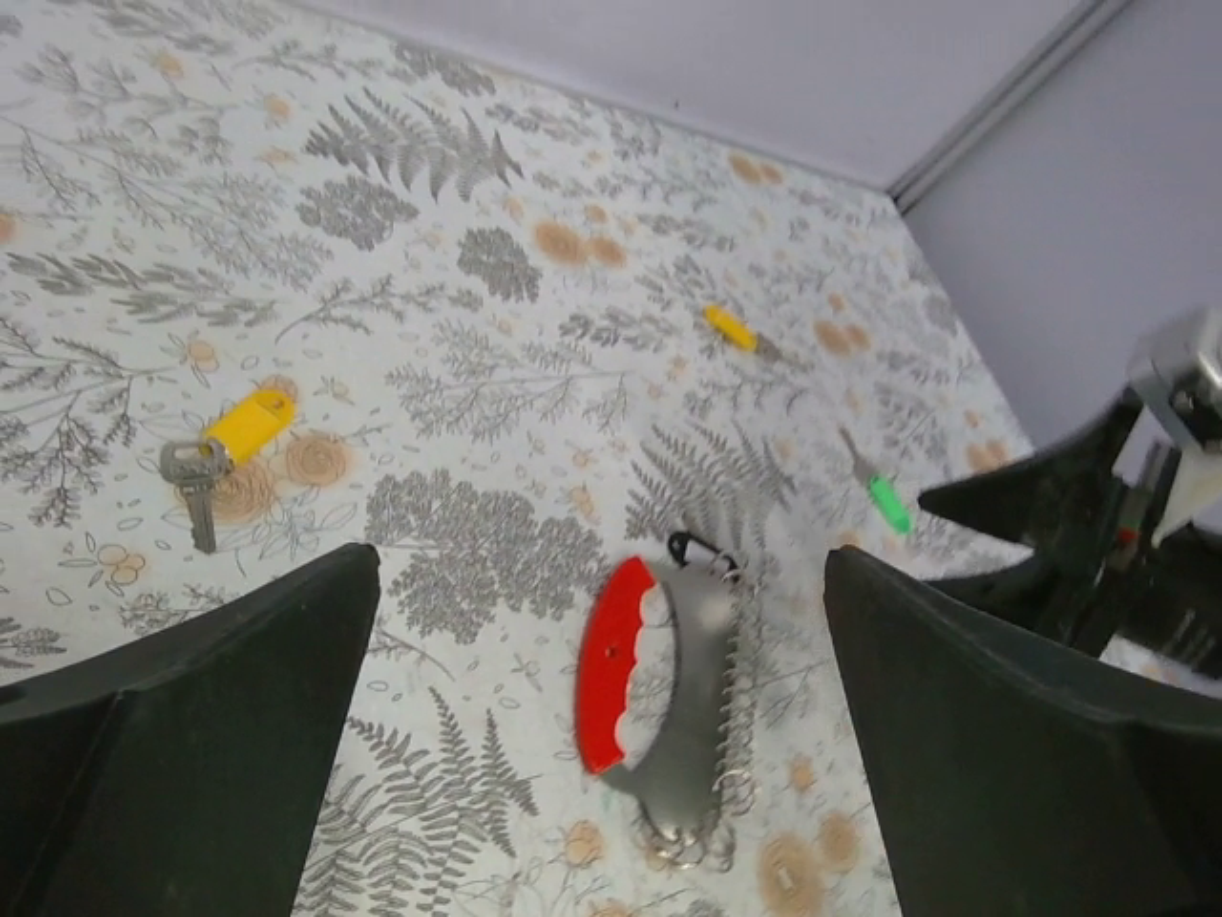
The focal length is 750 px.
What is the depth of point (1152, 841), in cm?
6.2
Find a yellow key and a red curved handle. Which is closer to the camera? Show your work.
Yellow key: at (260, 415), depth: about 33.9 cm
Red curved handle: at (608, 650), depth: about 37.4 cm
Comparison: 33.9 < 37.4
Answer: yellow key
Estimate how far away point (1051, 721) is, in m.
0.075
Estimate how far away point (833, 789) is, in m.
0.404
